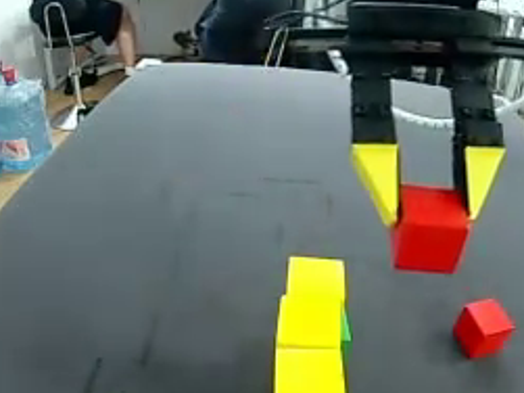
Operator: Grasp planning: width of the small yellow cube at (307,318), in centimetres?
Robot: It measures about 3.1 cm.
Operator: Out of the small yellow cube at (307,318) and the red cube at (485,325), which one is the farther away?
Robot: The red cube is the farther one.
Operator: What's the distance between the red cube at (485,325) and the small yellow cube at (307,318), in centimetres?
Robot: About 15.3 cm.
